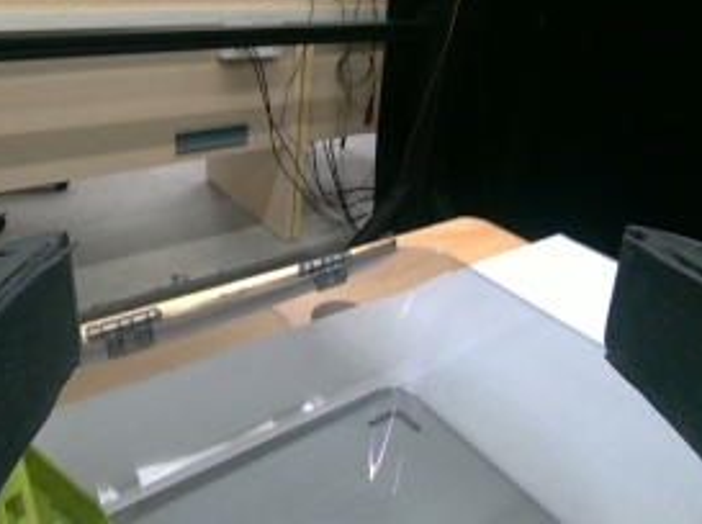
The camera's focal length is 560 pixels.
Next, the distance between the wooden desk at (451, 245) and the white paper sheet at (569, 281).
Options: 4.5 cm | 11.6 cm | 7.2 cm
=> 11.6 cm
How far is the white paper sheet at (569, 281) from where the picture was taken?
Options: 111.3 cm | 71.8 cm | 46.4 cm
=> 46.4 cm
